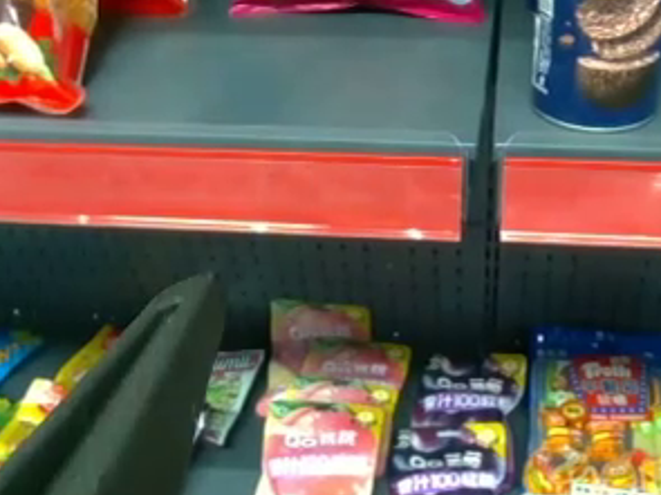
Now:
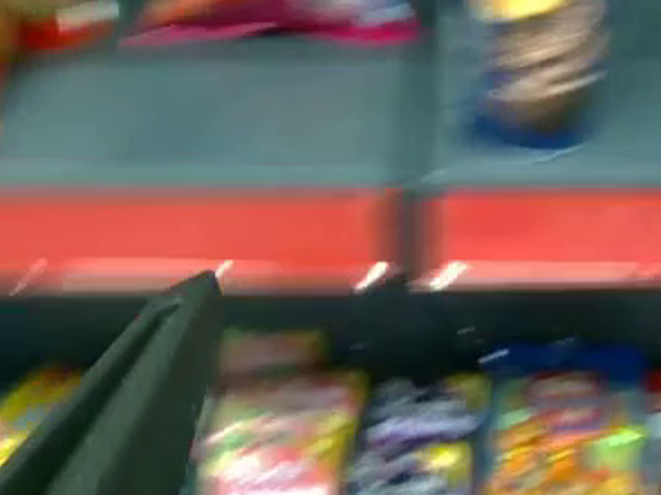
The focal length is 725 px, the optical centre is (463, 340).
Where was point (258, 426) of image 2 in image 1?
[307, 395]
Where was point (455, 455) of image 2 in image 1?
[497, 432]
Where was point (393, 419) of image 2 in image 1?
[436, 395]
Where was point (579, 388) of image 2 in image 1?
[621, 373]
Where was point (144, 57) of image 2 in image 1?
[236, 26]
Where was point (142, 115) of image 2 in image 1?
[238, 76]
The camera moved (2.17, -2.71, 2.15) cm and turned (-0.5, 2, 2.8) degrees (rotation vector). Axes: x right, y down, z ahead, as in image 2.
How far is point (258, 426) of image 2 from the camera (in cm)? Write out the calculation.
Match in image 1: (307, 395)
Lens distortion: small
Corrected for the turn = (307, 395) rotated by (0.5, -2, -2.8) degrees = (283, 397)
Parallax in y = 397 - 426 = -29 px
Pixels from centre = 397 - 340 = 57 px
Depth = (focal length × move down - pixels from centre × move ahead) / parallax = (725 × (-2.71) - 57 × 2.15) / (-29) = (-1964.75 - 122.55) / (-29) = -2087.3 / (-29) = 72.0 cm
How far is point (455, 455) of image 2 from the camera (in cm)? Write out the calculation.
Match in image 1: (497, 432)
Lens distortion: small
Corrected for the turn = (497, 432) rotated by (0.5, -2, -2.8) degrees = (476, 424)
Parallax in y = 424 - 455 = -31 px
Pixels from centre = 424 - 340 = 84 px
Depth = (focal length × move down - pixels from centre × move ahead) / parallax = (725 × (-2.71) - 84 × 2.15) / (-31) = (-1964.75 - 180.6) / (-31) = -2145.35 / (-31) = 69.2 cm
